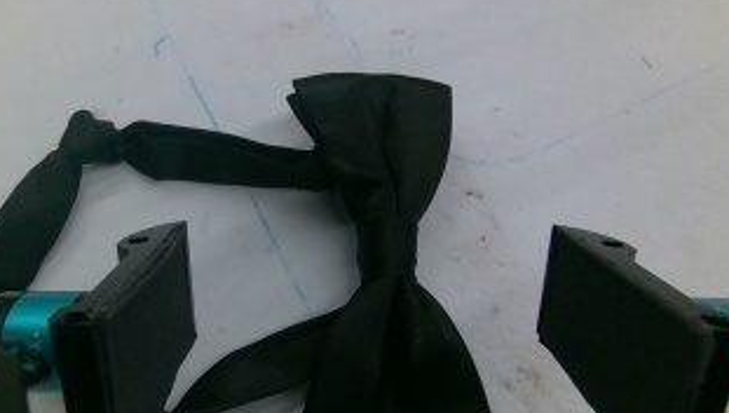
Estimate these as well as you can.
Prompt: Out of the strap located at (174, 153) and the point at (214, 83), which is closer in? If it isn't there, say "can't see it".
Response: The strap located at (174, 153)

